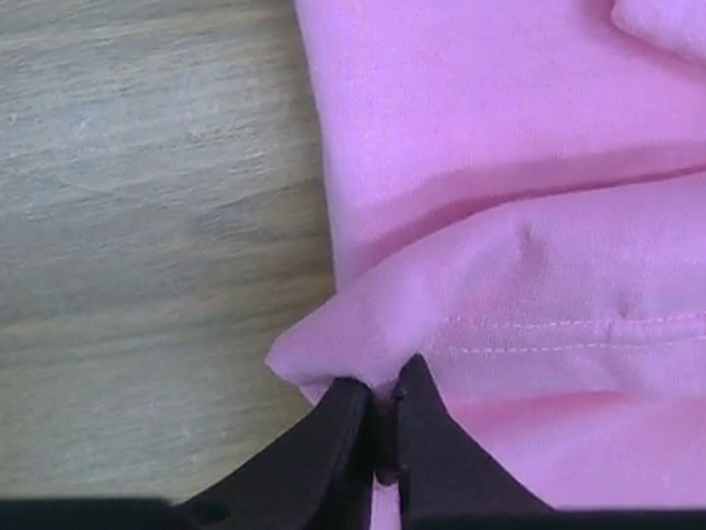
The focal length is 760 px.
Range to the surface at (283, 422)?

roughly 18 centimeters

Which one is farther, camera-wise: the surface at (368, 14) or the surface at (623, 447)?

the surface at (623, 447)

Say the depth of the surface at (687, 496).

roughly 17 centimeters

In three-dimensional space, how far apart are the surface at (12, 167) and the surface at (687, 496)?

roughly 17 centimeters

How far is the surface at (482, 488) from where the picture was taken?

roughly 8 centimeters

